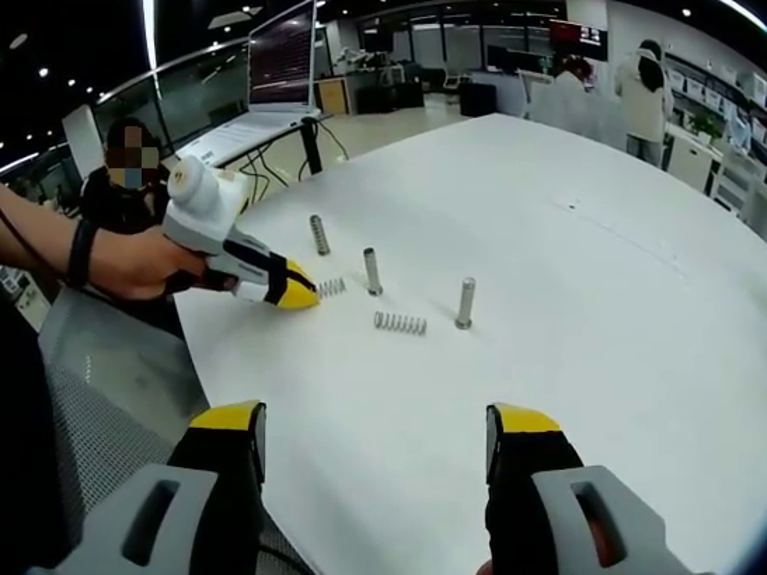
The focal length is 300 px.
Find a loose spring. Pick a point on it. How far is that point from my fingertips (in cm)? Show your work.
Where the fingertips would meet: pixel (377, 415), depth ≈ 12.5 cm
Loose spring: pixel (401, 324), depth ≈ 29.6 cm
Ahead = object depth - fingertip depth = 29.6 - 12.5 = 17.1 cm
Right of the fingertips ≈ 2.9 cm
Down from the fingertips ≈ -1.7 cm
Total distance = √(ahead² + right² + down²) = √(17.1² + 2.9² + (-1.7)²) = 17.4 cm
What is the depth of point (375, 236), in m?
0.42
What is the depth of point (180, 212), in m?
0.21
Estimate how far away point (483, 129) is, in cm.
78.7
